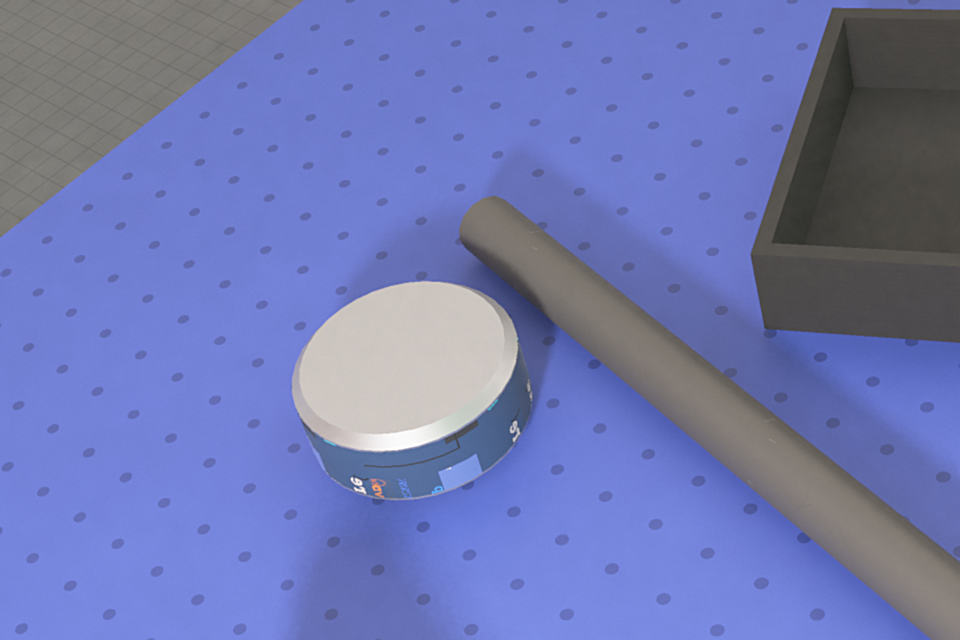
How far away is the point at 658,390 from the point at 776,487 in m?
0.065

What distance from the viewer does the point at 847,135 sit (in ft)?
2.941

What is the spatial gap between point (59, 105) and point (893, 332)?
1.870 m

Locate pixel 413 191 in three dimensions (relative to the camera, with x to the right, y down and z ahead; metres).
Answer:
(-0.028, -0.054, 0.937)

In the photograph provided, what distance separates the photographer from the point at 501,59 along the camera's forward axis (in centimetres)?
98.8

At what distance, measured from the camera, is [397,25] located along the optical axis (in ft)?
3.357

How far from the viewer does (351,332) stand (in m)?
0.831

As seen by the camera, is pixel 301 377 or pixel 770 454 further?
pixel 301 377

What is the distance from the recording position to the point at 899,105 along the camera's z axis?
0.902 metres

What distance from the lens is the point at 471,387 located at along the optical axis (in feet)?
2.613

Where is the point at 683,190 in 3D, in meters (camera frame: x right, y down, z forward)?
(0.082, -0.052, 0.899)

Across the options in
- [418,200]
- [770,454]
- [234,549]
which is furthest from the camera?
[418,200]

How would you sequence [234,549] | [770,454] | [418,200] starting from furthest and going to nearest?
[418,200], [234,549], [770,454]

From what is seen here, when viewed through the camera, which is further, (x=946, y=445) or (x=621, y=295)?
(x=621, y=295)

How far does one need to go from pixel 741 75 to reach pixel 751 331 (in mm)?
152

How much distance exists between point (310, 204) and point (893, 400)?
0.905 feet

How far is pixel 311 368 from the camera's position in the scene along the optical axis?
2.697 ft

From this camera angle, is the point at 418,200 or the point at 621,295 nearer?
the point at 621,295

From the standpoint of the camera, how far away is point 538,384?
84.0 cm

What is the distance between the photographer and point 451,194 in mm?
930

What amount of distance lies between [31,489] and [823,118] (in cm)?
33.8

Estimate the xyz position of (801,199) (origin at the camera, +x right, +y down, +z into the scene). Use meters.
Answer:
(0.121, -0.046, 0.847)

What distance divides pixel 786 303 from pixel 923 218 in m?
0.073
